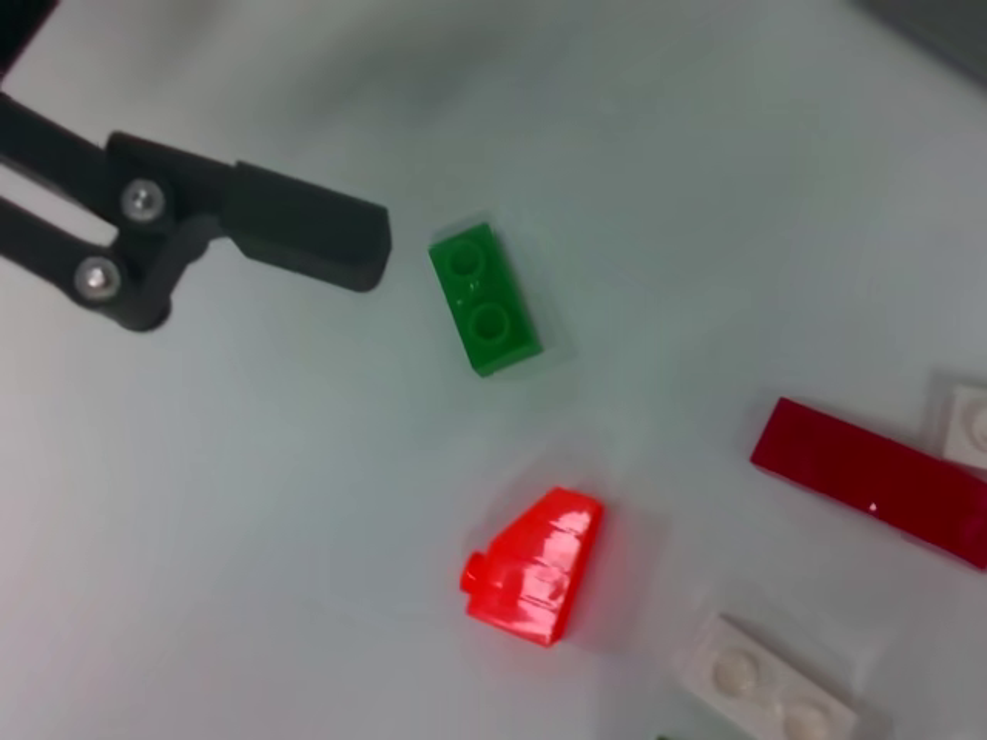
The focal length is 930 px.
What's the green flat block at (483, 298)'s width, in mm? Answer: Approximately 16 millimeters.
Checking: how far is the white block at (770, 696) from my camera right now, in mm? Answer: Roughly 185 millimeters.
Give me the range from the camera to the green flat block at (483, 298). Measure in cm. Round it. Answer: Close to 21 centimeters.
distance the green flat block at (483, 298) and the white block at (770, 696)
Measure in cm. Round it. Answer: Around 10 centimeters.
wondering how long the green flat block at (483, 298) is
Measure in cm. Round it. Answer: Probably 3 centimeters.
